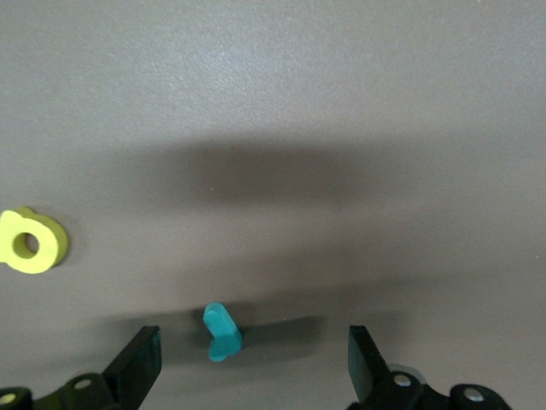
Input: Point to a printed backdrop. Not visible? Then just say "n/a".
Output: n/a
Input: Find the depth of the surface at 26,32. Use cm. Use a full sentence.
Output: Seen from the camera, the surface at 26,32 lies at a depth of 12.2 cm.
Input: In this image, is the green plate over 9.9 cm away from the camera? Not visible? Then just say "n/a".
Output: n/a
